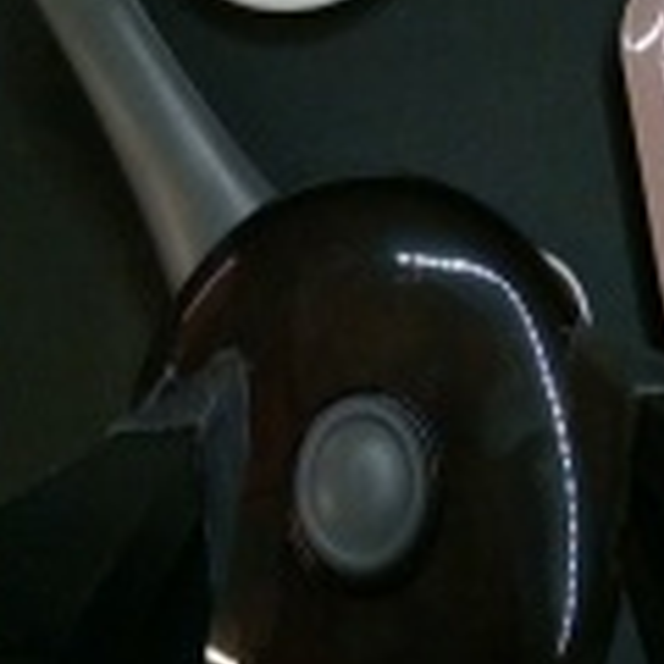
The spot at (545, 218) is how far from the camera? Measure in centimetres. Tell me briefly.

The depth of the spot at (545, 218) is 29.6 centimetres.

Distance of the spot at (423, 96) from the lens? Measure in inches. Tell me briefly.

The spot at (423, 96) has a depth from the camera of 12.1 inches.

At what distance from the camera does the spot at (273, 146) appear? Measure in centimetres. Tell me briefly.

The z-distance from the camera to the spot at (273, 146) is 31.1 centimetres.

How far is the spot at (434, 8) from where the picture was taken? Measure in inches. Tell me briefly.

In this image, the depth of the spot at (434, 8) is roughly 12.3 inches.

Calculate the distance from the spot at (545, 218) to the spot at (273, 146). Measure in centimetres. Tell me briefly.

Going straight from the spot at (545, 218) to the spot at (273, 146) covers 9.7 centimetres.

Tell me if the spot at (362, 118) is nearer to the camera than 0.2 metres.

No

